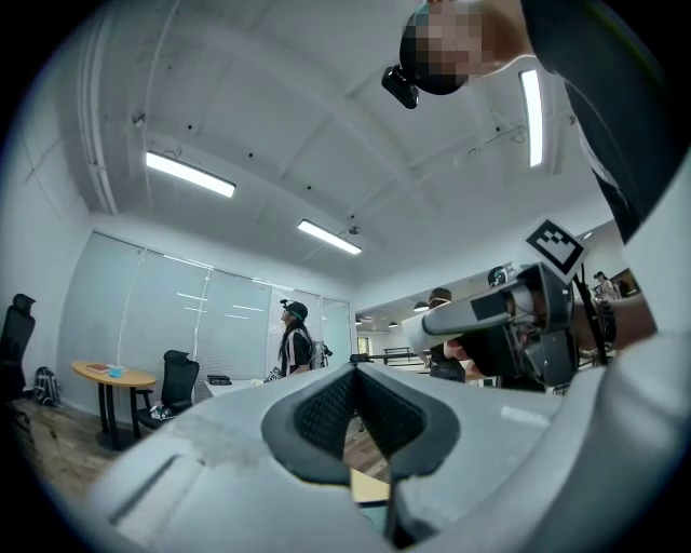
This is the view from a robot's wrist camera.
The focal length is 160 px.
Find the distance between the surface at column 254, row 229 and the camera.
about 107.6 in
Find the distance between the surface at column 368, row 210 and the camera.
about 109.0 in
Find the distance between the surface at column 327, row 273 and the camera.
about 148.0 in
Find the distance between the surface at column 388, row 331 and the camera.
about 177.9 in
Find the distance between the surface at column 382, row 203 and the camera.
about 102.2 in
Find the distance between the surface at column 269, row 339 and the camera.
about 94.1 in
